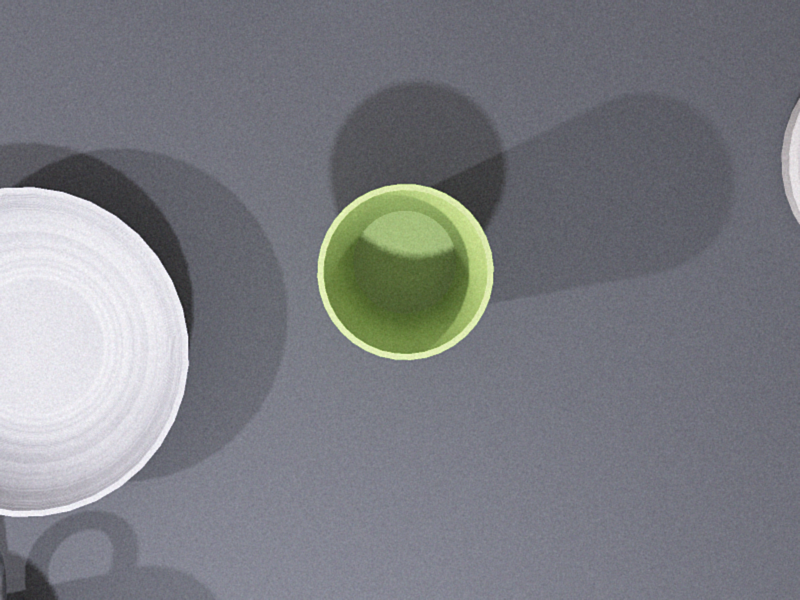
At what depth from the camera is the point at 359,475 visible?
4.610 ft

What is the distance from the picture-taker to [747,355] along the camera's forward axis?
1.40 metres

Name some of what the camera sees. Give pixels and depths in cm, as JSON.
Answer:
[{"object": "cup", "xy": [405, 272], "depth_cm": 139.4}]

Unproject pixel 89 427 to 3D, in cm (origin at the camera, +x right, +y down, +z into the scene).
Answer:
(-17.3, 7.1, 139.3)

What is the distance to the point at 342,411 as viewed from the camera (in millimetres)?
1403

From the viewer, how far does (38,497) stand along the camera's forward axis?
136.7 centimetres

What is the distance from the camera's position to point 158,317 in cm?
137.2

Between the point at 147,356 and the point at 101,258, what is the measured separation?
0.06 metres

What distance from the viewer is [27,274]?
1.39m

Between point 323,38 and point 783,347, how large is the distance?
1.017 ft

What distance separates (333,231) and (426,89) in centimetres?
14.3

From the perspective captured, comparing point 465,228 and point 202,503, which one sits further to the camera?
point 202,503

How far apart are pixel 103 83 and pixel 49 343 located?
14.8cm

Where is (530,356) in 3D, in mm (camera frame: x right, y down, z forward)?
(73, 32, 1401)

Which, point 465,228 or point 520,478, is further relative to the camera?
point 520,478

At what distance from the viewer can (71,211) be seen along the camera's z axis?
1358 mm

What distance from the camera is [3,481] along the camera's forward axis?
137.6 cm

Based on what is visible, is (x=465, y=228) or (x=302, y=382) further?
(x=302, y=382)
